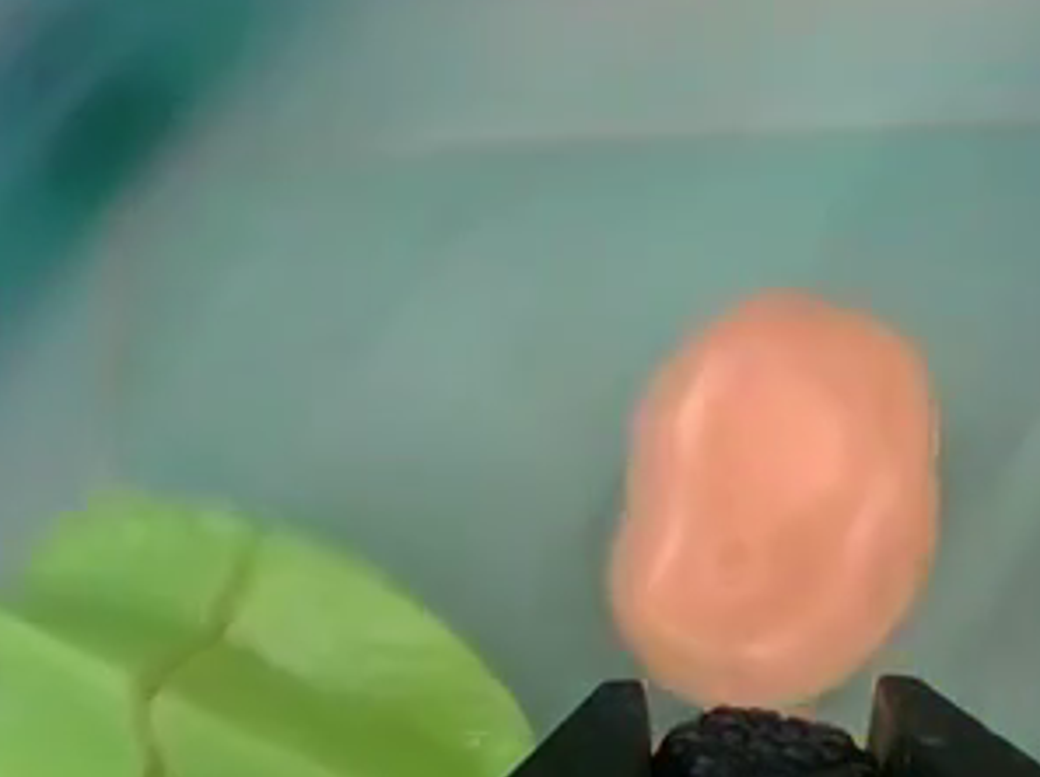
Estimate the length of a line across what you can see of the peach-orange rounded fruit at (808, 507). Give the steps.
True span ~ 3.7 cm
Endpoints: (628, 478), (935, 528)
Span in the image = sqrt((935 - 628)**2 + (528 - 478)**2) = 311 px
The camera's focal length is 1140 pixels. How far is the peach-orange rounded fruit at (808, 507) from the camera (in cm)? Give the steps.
Depth = focal length * true span / span in the image = 1140 * 3.7 / 311 = 13.6 cm
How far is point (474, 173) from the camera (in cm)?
18.6
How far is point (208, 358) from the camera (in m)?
0.182
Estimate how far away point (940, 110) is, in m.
0.183
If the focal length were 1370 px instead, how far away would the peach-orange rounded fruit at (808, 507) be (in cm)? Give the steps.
Depth = focal length * true span / span in the image = 1370 * 3.7 / 311 = 16.3 cm
